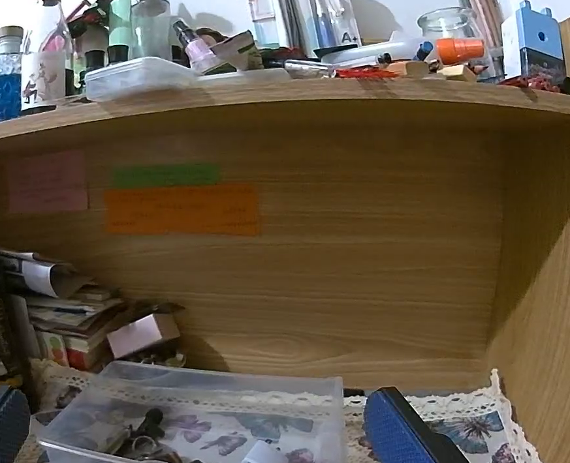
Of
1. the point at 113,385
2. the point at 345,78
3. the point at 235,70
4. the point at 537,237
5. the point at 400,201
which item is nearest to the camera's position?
the point at 345,78

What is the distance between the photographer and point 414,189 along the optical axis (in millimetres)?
476

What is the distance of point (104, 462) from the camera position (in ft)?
0.835

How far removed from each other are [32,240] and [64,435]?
347 millimetres

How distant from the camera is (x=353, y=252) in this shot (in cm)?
49.6

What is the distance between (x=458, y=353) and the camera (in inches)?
19.80

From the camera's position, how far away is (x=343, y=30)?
1.389ft

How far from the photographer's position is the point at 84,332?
42.8 centimetres

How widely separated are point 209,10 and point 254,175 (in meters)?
0.235

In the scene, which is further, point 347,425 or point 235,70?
point 347,425

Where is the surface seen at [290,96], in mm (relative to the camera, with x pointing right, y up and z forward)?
(6, 90, 262)

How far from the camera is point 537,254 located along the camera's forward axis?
376 millimetres

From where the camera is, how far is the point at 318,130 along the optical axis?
1.552 ft

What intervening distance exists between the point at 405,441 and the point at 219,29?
20.11 inches

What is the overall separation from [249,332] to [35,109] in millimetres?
378

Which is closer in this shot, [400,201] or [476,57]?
[476,57]

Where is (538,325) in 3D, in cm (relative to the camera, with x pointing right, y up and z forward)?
(27.6, -8.6, 36.0)

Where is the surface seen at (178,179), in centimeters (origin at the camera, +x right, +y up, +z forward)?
(-13.2, 6.7, 49.6)

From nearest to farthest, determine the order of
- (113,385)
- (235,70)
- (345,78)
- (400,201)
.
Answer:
1. (345,78)
2. (235,70)
3. (113,385)
4. (400,201)

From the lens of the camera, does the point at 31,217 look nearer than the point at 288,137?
No

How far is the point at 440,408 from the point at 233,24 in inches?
21.12

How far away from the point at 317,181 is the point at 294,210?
1.77 inches

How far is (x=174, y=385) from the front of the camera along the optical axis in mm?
421
